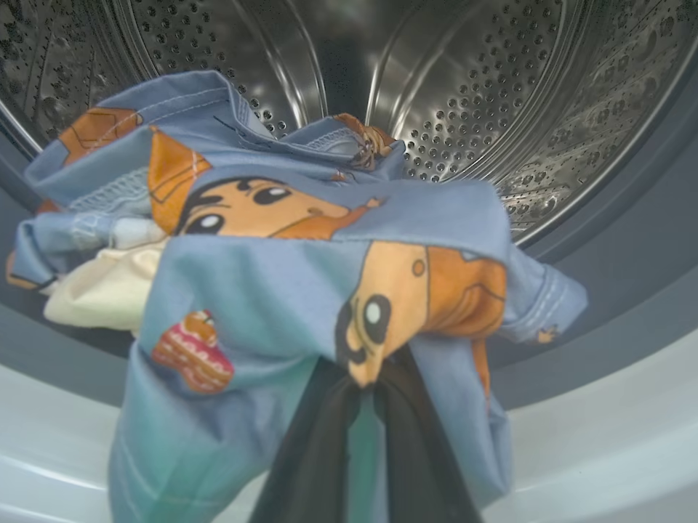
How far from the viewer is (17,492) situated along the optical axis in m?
0.157

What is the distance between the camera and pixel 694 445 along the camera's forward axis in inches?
5.28

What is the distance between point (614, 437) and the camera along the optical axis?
0.144 m

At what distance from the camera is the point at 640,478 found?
144 mm

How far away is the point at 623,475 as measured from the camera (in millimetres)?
146

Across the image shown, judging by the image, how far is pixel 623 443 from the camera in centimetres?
14.4

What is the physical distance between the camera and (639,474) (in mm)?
144
